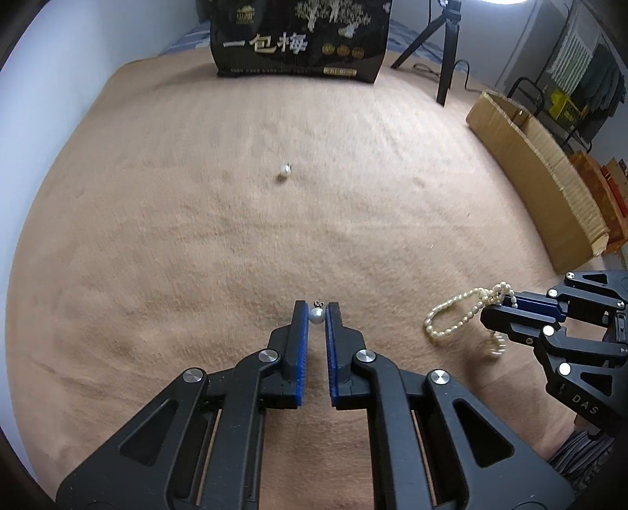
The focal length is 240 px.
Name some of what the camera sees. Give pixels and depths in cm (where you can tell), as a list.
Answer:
- tan blanket (196, 243): 14.9 cm
- open cardboard box (541, 172)
- black printed bag (300, 37)
- pearl earring (316, 315): 12.4 cm
- necklace (451, 318)
- black tripod (448, 48)

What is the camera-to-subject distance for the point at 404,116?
9.77 inches

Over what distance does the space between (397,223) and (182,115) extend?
0.249 meters

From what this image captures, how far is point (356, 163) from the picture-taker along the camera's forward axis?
197 millimetres

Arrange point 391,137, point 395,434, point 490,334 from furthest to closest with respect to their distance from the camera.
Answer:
point 391,137 > point 490,334 > point 395,434

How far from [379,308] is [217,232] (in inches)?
4.62

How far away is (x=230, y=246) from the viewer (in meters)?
0.151

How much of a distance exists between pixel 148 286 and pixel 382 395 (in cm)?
15.0

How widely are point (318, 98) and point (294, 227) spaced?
18.0 cm

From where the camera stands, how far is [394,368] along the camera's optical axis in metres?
0.071

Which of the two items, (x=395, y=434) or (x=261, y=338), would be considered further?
(x=261, y=338)

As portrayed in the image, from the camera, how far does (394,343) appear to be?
0.135 m

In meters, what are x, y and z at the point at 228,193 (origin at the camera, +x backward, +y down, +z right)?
(-0.169, -0.041, -0.064)

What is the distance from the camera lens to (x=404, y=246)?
0.165 meters

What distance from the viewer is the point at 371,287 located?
0.149 m

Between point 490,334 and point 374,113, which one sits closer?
point 490,334

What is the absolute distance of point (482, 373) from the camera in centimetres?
12.7

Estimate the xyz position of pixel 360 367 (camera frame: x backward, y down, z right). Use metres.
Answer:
(-0.074, 0.040, 0.015)
